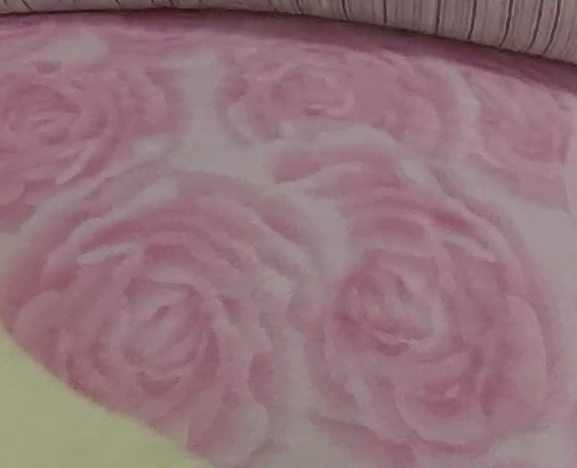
how far away is the spot at (271, 396) from the camera in this shot
0.176 m
how far away is the spot at (129, 31) from the camera in this shot
0.283 m
how far away is the spot at (275, 360) from the camera in this shot
0.183 m
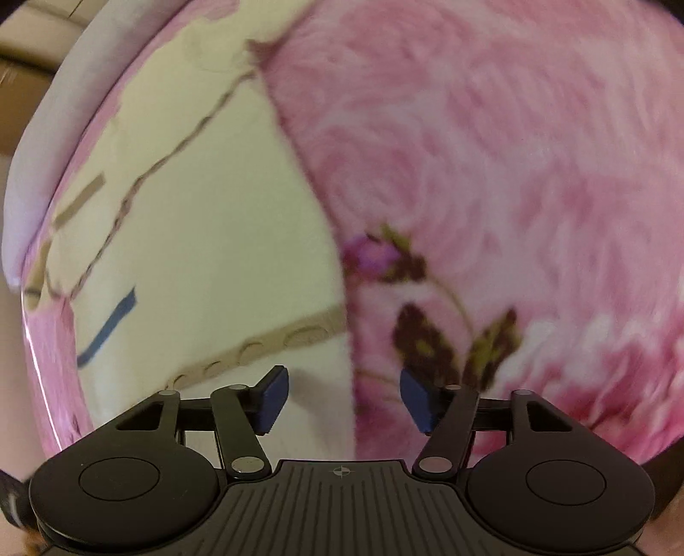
how far away is the spot at (450, 109) from the camera in this shot
0.173 m
how far away is the spot at (132, 423) from the camera in this shot
0.071 m
how far away is the spot at (398, 537) from the camera in this shot
0.041 m
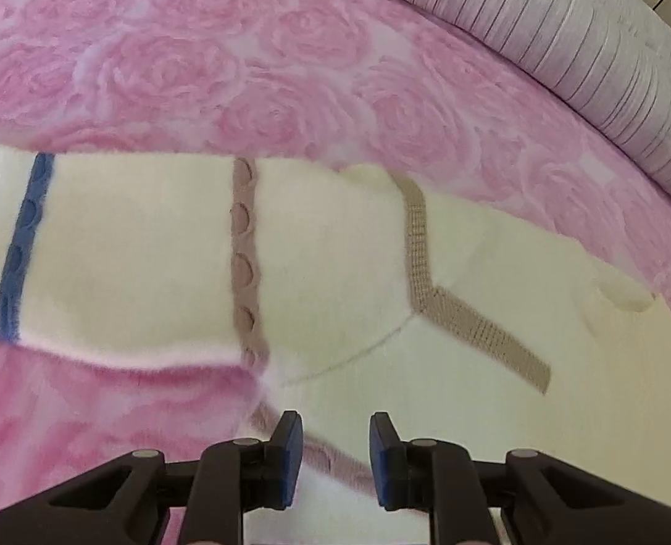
how far away is the spot at (552, 87) from the camera in this shot
0.477 m
how far away is the spot at (221, 147) from the camera in this shot
0.308 m
how far away is the spot at (558, 111) from the camera in this shot
0.473 m
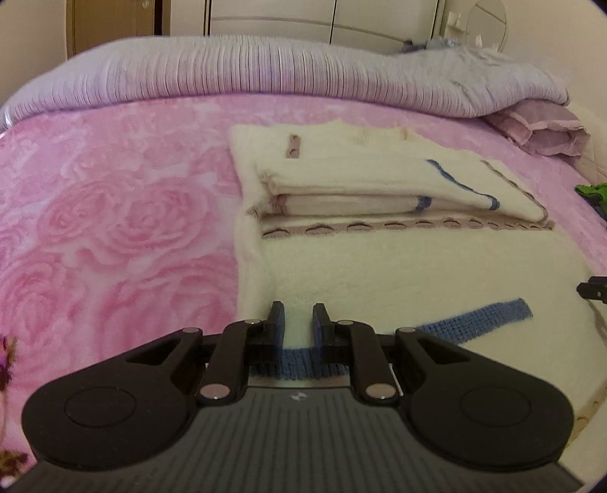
how far away is the spot at (427, 175) from the camera in this shot
0.269 m
how far away is the spot at (82, 347) from the camera in this shot
0.128 m
how far away is the spot at (419, 240) from the camera in this shot
0.224 m
